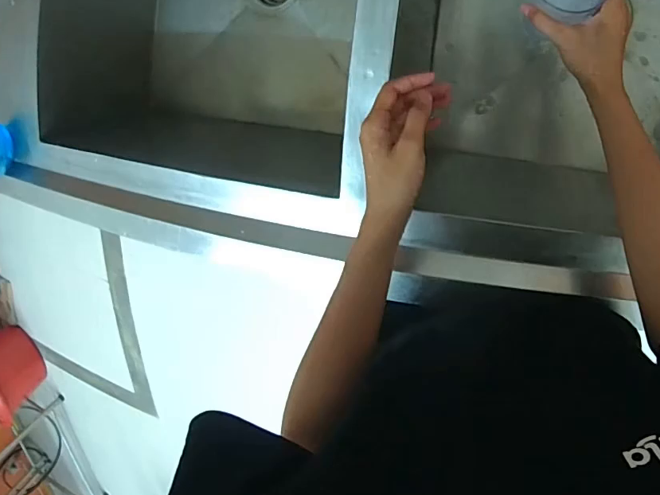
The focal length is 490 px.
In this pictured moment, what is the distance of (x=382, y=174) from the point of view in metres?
0.401

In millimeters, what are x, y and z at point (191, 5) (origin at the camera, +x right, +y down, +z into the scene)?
(-279, -423, 801)

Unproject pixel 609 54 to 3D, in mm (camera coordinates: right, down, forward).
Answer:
(251, -174, 366)

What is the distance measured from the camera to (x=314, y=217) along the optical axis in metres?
0.524

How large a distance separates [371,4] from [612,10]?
0.761 feet

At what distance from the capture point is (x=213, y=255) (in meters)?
2.146

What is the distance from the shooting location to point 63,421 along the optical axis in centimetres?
216.6

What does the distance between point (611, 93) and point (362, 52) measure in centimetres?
24.4

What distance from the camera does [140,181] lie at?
58.9 cm

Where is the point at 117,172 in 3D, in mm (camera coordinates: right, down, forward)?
(-288, -86, 604)

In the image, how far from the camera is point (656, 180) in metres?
0.343

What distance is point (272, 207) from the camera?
54.1 centimetres

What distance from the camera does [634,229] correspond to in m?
0.350

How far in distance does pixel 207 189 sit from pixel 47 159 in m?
0.295

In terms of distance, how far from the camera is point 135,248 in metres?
1.840
